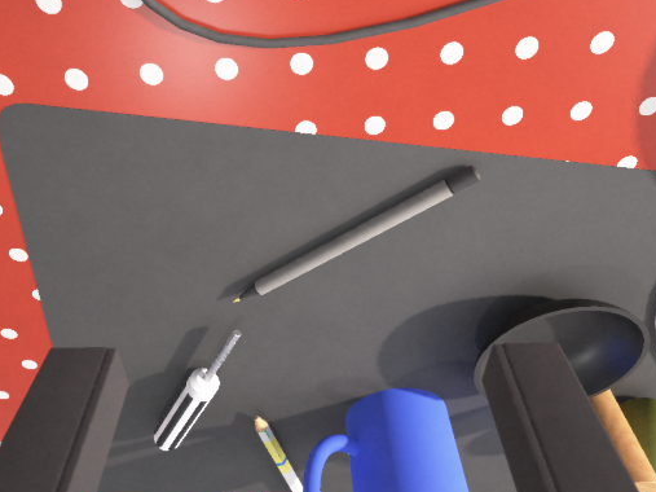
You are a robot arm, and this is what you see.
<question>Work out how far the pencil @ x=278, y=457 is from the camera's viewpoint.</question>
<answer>379 mm.</answer>
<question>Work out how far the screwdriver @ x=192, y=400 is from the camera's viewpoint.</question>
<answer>309 mm.</answer>
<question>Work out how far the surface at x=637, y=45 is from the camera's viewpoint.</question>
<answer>203 mm.</answer>
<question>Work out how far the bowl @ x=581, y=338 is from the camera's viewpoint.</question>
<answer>317 mm.</answer>
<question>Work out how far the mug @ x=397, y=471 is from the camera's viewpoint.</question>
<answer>308 mm.</answer>
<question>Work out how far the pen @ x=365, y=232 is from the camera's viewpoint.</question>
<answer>246 mm.</answer>
